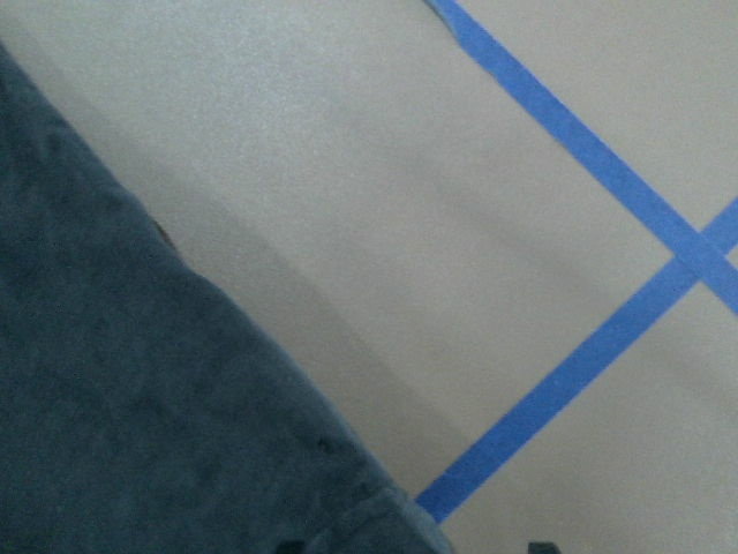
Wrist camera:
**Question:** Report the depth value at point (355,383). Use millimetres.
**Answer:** Around 164 millimetres.

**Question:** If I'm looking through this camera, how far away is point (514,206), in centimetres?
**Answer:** Around 16.9 centimetres.

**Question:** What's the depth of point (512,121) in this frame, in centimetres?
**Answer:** Around 17.3 centimetres.

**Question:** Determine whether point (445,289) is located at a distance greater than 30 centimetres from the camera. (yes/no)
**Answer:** No.

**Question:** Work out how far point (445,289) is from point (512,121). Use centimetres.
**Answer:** Around 5.9 centimetres.

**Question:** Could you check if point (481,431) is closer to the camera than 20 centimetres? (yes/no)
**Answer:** Yes.

